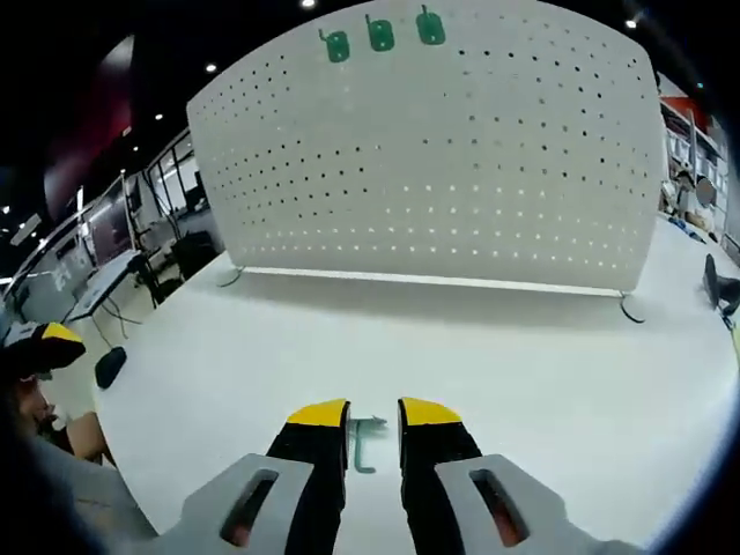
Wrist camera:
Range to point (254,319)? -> The distance between the lens and point (254,319) is 310mm.
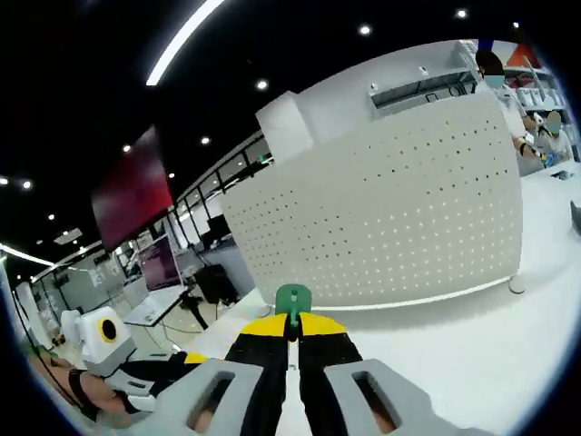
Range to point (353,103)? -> The distance between the lens and point (353,103) is 2219mm.
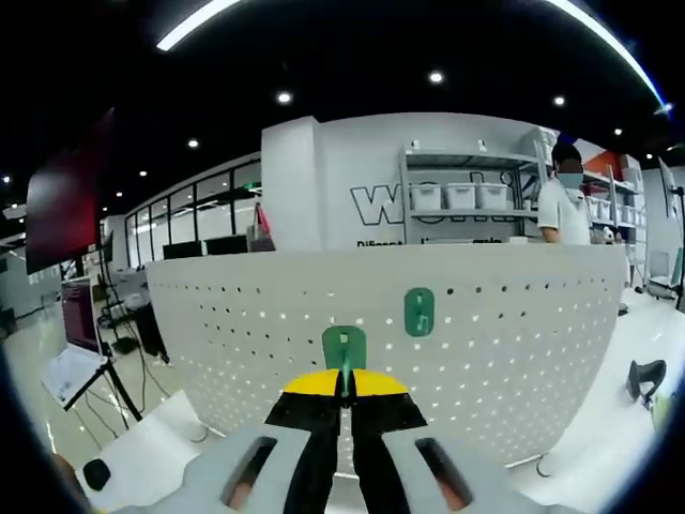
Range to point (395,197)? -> The distance between the lens and point (395,197) is 2446mm.
